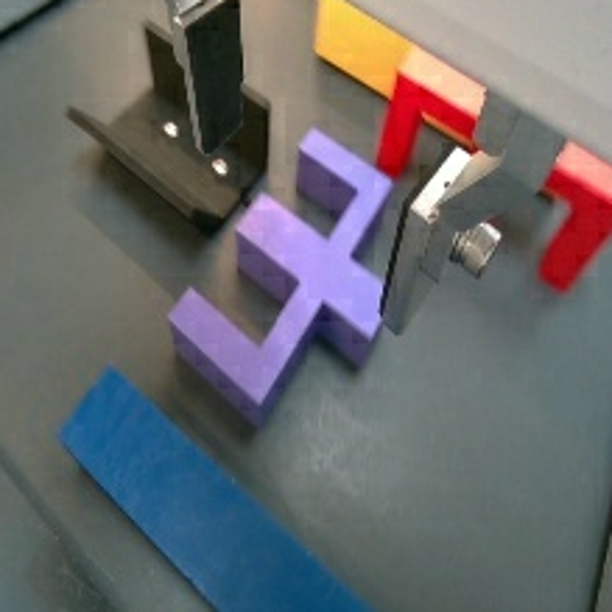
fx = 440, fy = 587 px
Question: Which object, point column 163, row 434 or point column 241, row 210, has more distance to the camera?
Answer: Point column 241, row 210.

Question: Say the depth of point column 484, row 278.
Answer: Approx. 0.321 m.

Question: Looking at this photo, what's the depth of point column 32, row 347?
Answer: Approx. 0.261 m.

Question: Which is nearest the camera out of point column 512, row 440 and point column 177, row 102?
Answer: Point column 512, row 440.

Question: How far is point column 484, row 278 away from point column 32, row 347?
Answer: Approx. 0.308 m.

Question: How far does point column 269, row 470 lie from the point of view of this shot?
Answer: Approx. 0.248 m.

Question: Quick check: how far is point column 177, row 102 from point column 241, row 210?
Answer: Approx. 0.097 m.

